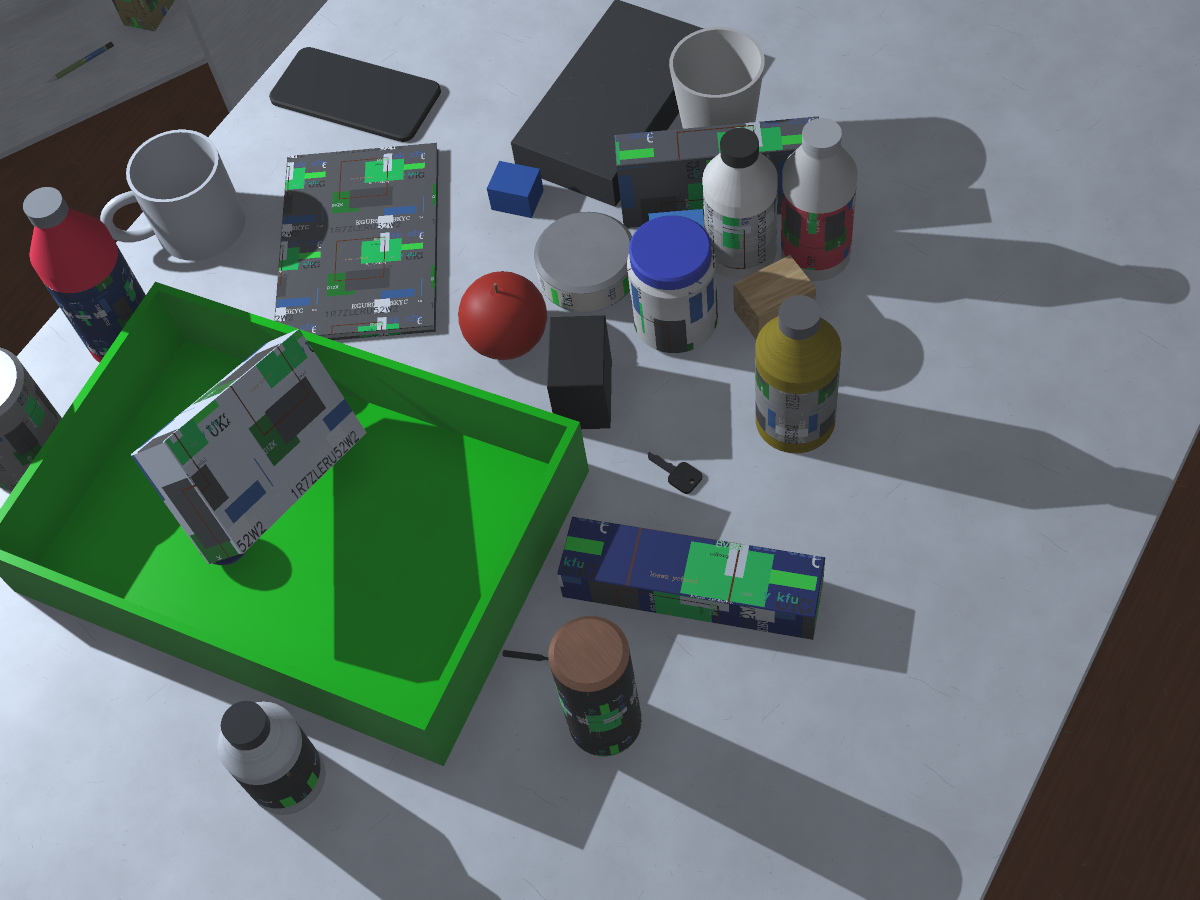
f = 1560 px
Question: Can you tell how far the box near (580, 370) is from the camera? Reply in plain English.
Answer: 1.20m.

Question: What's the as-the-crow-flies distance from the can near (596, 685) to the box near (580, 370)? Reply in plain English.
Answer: Best guess: 0.29m.

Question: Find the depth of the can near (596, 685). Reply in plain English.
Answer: About 1.00m.

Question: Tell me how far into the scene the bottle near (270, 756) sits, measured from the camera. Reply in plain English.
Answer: Its depth is about 1.04m.

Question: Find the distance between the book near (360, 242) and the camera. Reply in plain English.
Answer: That's 1.36m.

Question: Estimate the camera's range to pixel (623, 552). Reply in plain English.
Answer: 1.15m or so.

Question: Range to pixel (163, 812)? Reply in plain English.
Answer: Roughly 1.12m from the viewpoint.

